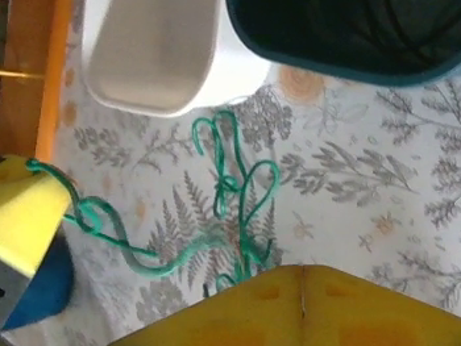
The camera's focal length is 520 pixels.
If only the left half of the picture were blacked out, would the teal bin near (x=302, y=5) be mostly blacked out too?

No.

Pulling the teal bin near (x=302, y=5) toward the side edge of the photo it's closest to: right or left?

Right.

